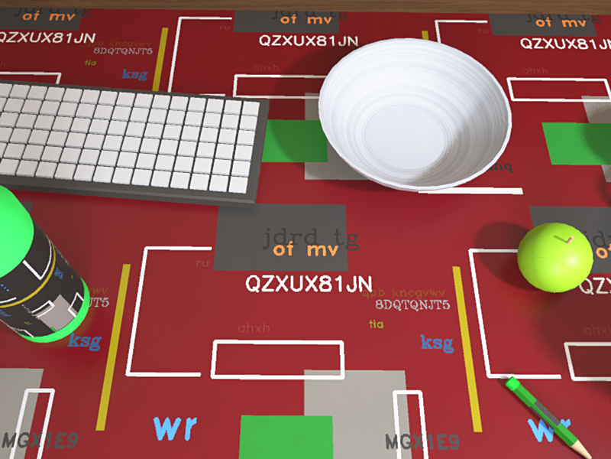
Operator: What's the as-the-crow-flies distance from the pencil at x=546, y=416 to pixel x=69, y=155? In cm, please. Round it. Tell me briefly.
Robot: Somewhere around 50 cm.
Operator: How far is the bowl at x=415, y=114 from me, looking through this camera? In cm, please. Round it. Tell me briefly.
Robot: Its depth is about 62 cm.
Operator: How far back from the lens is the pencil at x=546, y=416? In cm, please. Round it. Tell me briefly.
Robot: That's 47 cm.
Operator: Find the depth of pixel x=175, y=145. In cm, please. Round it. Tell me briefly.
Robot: Its depth is about 58 cm.
